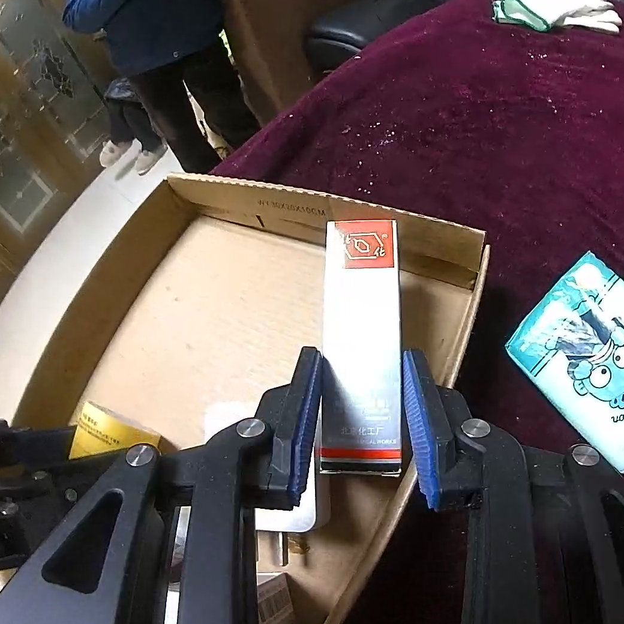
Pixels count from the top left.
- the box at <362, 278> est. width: 1.0 in
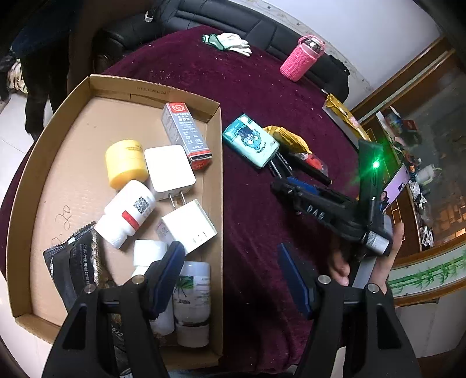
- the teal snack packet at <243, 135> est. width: 3.0 in
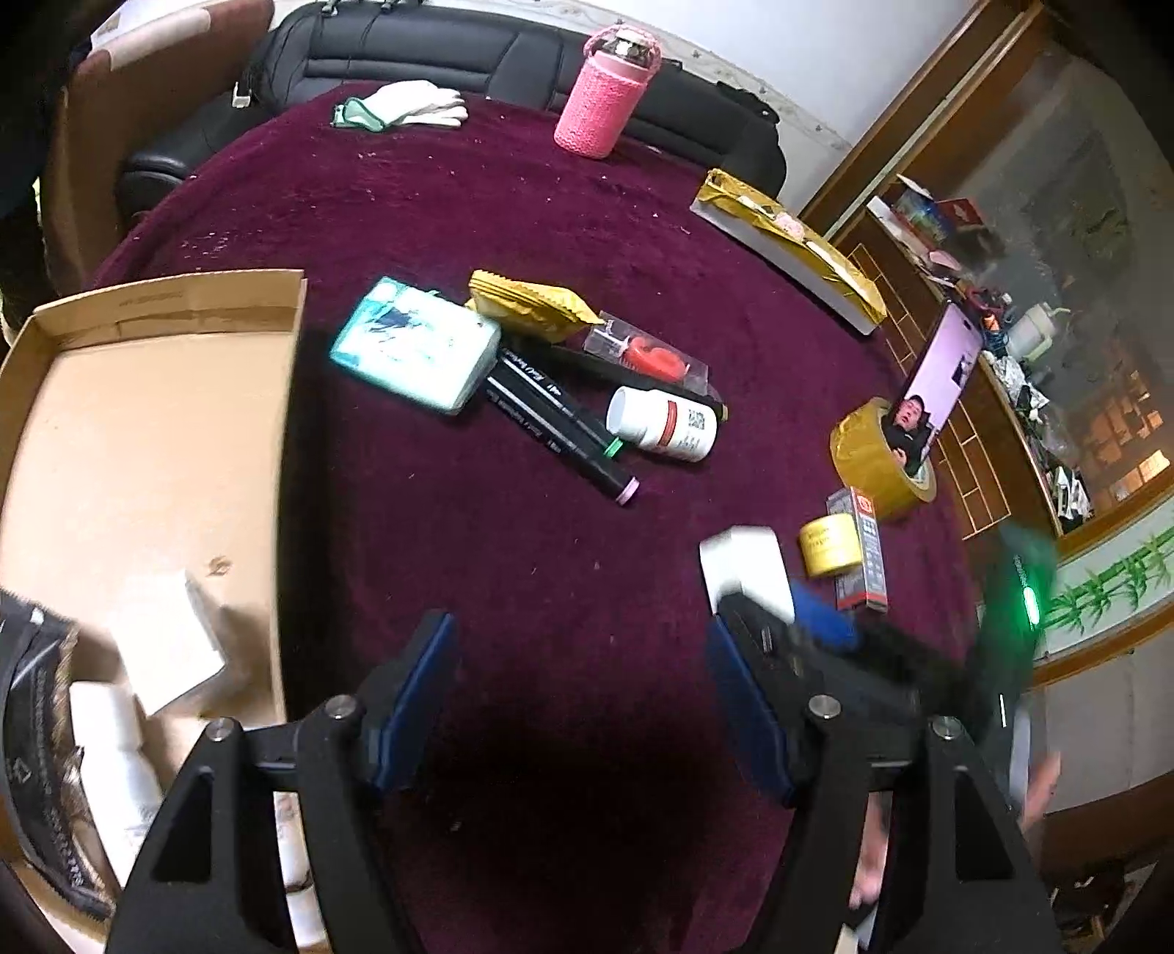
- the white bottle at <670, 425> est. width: 1.3 in
